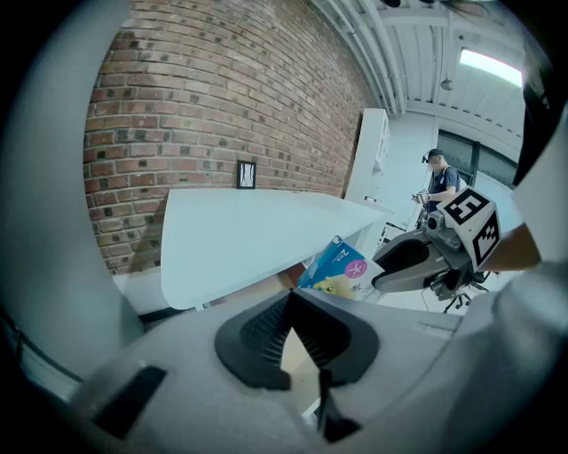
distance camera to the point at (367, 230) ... 905 mm
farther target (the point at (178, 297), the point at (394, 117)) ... the point at (394, 117)
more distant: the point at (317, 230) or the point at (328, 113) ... the point at (328, 113)
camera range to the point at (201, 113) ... 424 mm
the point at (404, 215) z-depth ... 1956 mm
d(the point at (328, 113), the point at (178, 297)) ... 1438 mm
